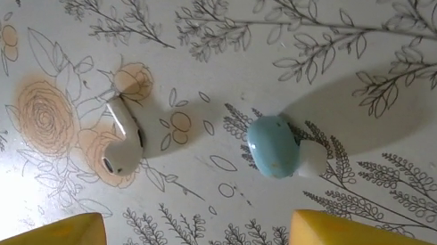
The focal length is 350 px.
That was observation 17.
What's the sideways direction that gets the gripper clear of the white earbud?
right
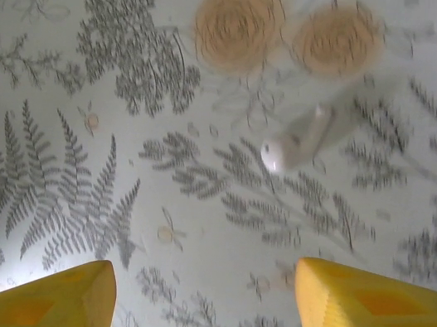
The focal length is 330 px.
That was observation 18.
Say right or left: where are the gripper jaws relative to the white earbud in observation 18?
left
